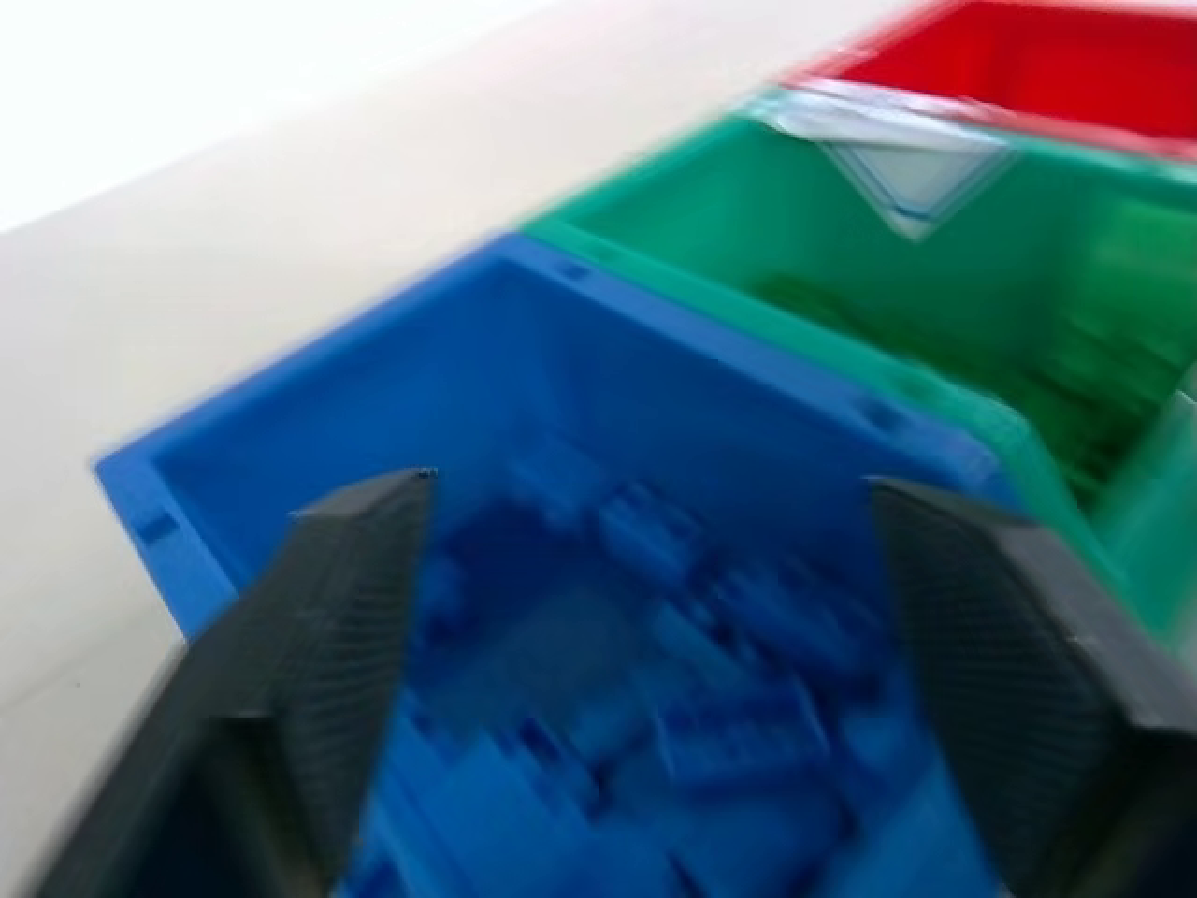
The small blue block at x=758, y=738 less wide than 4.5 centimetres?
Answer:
yes
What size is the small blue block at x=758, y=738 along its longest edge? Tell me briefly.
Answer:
Maybe 3.6 centimetres.
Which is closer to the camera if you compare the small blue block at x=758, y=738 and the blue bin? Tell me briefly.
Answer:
It looks like the small blue block is nearer.
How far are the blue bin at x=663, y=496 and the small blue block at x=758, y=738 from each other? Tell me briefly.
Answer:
About 7.8 centimetres apart.
